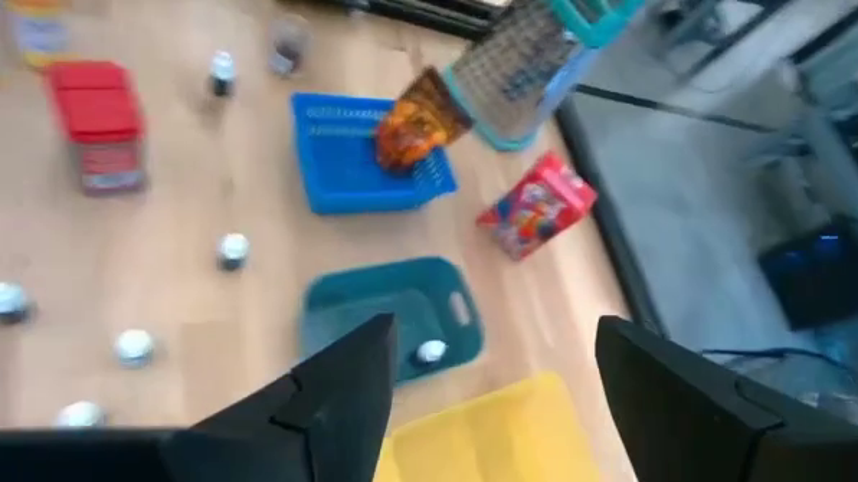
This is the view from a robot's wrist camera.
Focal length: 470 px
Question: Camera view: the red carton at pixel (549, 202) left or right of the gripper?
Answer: Right!

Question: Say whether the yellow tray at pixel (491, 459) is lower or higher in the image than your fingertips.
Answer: The yellow tray at pixel (491, 459) is lower in the image.

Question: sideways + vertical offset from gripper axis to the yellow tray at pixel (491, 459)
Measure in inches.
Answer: Go 0.8 inches right and 11.2 inches down.

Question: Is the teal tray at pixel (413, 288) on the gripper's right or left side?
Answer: My answer: left.

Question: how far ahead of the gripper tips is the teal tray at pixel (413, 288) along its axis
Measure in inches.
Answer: I'd say 13.4 inches.

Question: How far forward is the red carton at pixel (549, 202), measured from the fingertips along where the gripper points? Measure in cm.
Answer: The red carton at pixel (549, 202): 38.3 centimeters.

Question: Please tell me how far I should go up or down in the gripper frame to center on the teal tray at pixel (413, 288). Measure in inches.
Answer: It's 5.6 inches down.

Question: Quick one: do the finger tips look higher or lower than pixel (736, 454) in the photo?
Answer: The finger tips are higher in the photo.

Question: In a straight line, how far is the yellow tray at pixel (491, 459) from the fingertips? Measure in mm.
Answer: approx 381 millimeters

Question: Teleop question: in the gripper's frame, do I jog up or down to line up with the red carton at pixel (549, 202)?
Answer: Move the gripper down.

